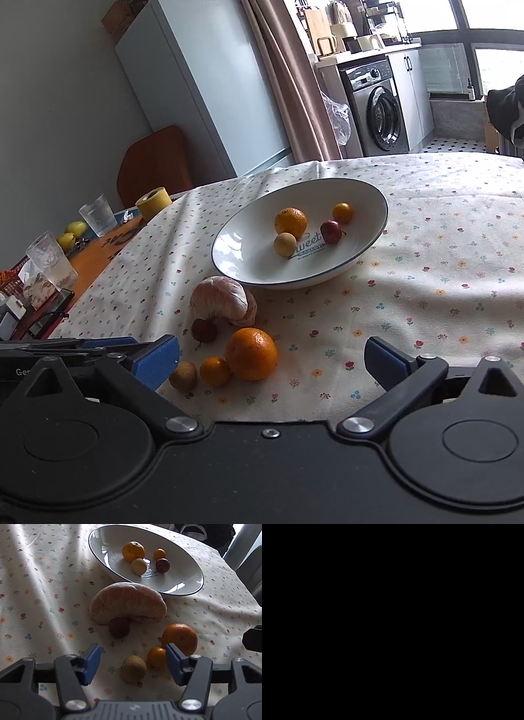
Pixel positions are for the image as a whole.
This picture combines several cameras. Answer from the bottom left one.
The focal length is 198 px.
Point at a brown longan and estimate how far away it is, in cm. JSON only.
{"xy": [133, 668], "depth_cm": 18.5}
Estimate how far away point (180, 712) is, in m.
0.05
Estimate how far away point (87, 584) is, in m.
0.27
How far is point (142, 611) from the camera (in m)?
0.23
